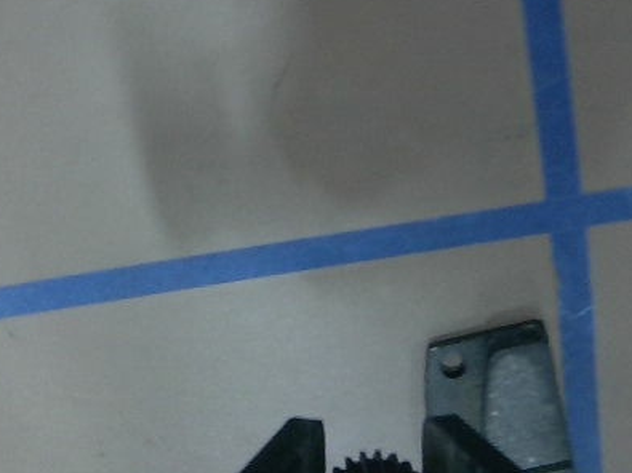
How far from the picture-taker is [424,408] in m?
0.231

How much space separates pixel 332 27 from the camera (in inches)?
7.36

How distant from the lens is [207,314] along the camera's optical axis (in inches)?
8.55

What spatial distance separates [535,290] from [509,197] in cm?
3.0

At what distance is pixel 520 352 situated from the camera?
21.2cm

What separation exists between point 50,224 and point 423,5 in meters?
0.117

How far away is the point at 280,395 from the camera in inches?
8.98

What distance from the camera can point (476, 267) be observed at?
0.213 meters

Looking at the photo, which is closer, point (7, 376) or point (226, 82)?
point (226, 82)

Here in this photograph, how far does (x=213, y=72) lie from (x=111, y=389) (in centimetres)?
10.1

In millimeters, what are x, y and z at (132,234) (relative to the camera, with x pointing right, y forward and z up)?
(-51, 207, 1)

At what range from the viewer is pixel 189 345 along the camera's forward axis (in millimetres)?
221

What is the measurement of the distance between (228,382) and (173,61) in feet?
0.318

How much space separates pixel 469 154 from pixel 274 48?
60mm

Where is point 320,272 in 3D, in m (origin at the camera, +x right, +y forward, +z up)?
(0.001, 0.213, -0.010)

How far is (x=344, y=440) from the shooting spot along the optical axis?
0.469 ft

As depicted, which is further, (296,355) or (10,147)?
(296,355)

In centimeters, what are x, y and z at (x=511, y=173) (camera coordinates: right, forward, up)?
(5.3, 20.2, 1.7)

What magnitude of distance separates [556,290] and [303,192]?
0.079 meters

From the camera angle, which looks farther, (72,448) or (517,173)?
(72,448)

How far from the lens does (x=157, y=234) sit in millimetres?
208
